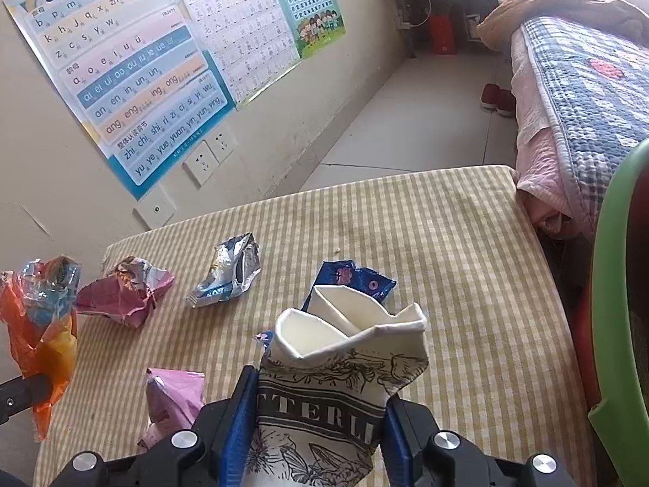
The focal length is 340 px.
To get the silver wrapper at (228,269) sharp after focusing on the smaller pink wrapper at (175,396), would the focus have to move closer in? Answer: No
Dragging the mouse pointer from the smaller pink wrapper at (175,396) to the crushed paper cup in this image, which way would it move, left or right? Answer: Right
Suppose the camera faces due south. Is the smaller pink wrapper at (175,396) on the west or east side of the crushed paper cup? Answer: East
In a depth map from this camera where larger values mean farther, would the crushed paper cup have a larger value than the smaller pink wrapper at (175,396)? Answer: No
